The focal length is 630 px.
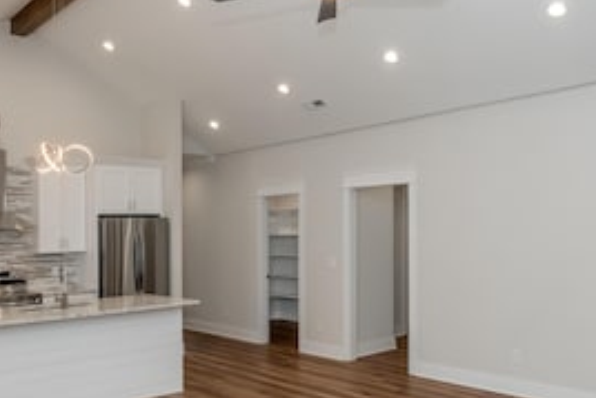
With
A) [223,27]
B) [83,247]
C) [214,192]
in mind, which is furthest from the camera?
[214,192]

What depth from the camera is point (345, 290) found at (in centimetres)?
768

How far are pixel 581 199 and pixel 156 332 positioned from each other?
4123 mm

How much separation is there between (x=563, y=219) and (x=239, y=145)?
16.0ft

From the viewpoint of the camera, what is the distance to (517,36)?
5.08 meters

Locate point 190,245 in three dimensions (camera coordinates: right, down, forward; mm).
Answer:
(-1695, 775, 10208)

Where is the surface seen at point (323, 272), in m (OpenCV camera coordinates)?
(0.35, 0.95, 8.00)

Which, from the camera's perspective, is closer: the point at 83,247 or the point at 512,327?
the point at 512,327

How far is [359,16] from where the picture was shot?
5.53 metres

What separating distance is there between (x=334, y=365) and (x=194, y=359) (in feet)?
5.86

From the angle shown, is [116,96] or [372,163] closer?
[372,163]

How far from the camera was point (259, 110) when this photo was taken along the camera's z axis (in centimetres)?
788

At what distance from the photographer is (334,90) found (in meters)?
6.81

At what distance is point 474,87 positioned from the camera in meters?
5.96

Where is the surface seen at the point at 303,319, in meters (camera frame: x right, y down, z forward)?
(0.10, 1.61, 8.27)

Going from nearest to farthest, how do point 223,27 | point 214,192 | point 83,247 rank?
point 223,27
point 83,247
point 214,192

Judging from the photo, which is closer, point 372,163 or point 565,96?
point 565,96

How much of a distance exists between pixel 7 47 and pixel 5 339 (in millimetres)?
4104

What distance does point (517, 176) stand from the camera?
234 inches

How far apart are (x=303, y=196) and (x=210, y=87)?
1.80 m

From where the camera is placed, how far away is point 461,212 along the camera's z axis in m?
6.39

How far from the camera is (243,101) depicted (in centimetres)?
780

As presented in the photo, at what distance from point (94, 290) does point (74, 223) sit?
33.1 inches
